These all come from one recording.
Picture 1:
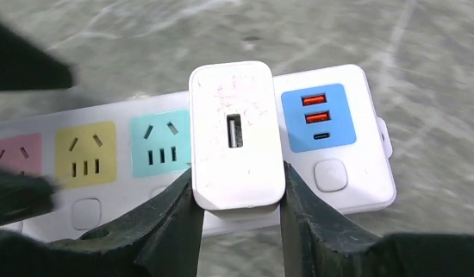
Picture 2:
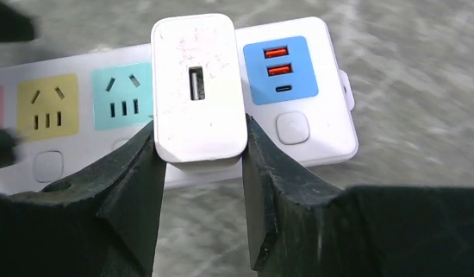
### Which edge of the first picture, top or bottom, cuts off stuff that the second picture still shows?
bottom

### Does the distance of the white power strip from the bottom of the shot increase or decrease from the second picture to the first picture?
decrease

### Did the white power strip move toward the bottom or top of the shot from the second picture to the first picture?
bottom

